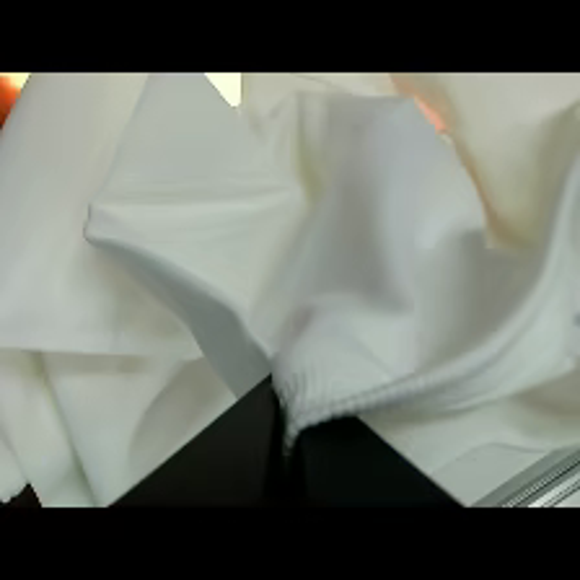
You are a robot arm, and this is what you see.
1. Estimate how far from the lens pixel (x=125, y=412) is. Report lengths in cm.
approx. 35.2cm
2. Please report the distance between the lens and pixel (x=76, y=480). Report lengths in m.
approx. 0.365m
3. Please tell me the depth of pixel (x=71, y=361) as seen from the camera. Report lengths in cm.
approx. 33.7cm
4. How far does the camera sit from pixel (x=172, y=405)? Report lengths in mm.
approx. 362mm
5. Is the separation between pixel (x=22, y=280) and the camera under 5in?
no
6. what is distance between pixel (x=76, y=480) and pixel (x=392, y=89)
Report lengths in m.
approx. 0.299m
